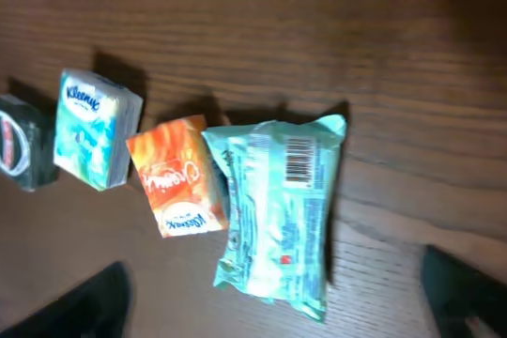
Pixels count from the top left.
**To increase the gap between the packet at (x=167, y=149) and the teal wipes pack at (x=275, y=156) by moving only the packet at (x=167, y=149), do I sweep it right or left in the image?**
left

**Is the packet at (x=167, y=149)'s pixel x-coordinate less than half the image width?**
yes

